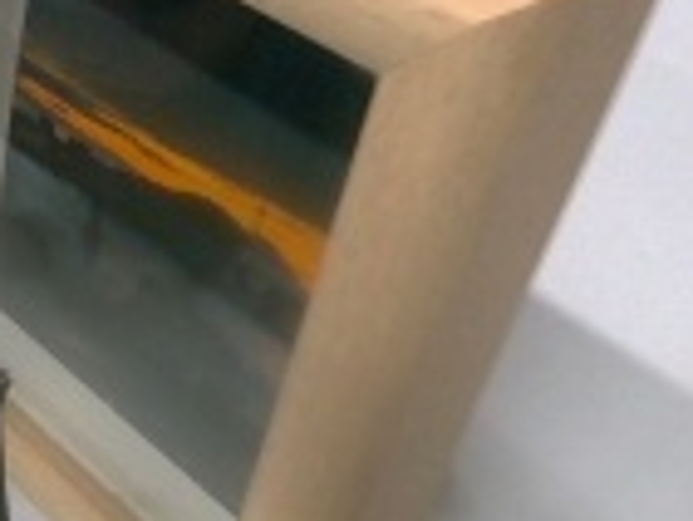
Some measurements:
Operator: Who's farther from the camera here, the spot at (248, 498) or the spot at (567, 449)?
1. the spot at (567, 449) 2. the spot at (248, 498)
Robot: 1
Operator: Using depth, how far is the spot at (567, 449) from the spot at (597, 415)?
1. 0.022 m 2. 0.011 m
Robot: 2
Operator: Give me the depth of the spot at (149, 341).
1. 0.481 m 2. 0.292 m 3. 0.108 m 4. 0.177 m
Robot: 4
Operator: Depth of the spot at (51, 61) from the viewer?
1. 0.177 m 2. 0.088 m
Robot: 1
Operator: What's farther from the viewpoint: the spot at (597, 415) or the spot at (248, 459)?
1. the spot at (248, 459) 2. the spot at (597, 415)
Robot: 2
